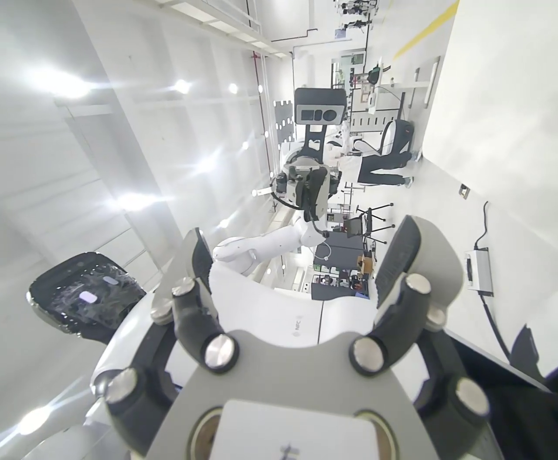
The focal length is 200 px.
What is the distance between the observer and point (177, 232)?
3982 millimetres

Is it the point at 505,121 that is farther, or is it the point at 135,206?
the point at 135,206

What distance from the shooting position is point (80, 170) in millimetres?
2562

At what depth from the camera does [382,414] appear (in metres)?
0.053

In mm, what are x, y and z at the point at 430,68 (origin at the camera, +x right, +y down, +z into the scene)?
(1586, -1734, 2296)

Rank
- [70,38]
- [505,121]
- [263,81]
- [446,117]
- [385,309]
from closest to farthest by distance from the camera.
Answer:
[385,309] < [505,121] < [446,117] < [70,38] < [263,81]

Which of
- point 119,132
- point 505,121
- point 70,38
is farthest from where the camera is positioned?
point 119,132

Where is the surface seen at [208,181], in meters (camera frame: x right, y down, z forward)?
(-2.170, -0.836, 4.789)

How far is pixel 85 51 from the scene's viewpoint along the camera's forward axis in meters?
2.437

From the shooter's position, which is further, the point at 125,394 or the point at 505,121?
the point at 505,121

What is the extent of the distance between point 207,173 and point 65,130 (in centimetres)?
243.9

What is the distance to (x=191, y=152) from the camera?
13.969 ft

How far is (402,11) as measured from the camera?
3.399 meters

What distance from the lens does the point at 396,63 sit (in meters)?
3.656

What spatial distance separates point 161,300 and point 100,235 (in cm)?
391.5

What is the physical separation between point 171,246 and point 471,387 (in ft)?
15.910

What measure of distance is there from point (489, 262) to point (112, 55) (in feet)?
16.133

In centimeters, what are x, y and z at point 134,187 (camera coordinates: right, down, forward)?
(-272.6, -46.8, 327.7)

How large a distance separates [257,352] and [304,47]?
817.7cm

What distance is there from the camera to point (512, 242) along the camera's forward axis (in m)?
1.078

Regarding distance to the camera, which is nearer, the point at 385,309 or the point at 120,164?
the point at 385,309

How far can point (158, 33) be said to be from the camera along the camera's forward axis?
351.8 cm

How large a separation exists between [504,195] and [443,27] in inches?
112.17
